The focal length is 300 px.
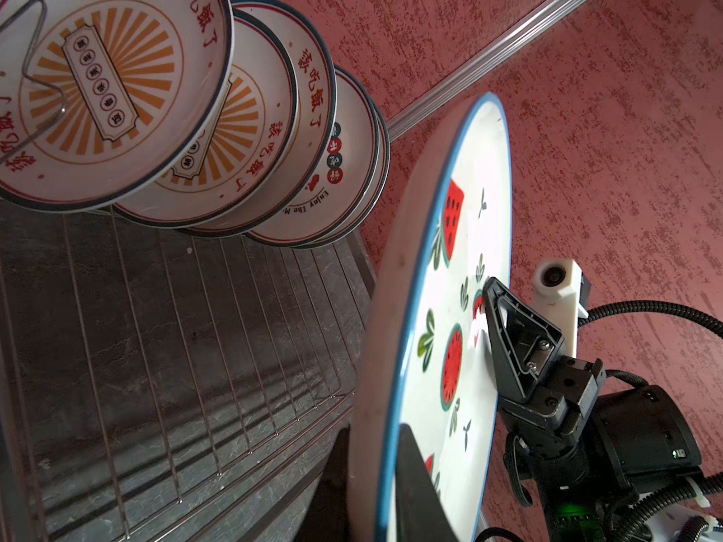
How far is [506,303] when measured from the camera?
21.5 centimetres

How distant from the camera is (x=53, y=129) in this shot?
0.656 ft

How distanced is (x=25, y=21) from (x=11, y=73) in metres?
0.033

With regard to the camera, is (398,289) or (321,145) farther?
(321,145)

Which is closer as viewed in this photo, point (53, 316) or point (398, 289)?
point (398, 289)

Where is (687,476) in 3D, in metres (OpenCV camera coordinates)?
(0.250, 0.146, 0.222)

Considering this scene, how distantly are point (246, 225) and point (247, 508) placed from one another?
8.51 inches

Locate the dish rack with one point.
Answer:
[179,328]

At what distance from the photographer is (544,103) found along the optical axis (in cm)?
63.4

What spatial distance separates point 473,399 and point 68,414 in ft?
0.824

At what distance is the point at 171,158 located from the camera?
16.9cm

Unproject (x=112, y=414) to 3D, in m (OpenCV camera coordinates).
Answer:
(-0.164, 0.089, 0.209)

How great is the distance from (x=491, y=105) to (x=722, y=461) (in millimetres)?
755

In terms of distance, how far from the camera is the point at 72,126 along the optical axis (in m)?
0.199

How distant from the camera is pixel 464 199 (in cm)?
15.2

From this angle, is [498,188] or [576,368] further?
[576,368]

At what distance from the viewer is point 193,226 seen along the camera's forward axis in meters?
0.248

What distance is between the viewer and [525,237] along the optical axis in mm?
640
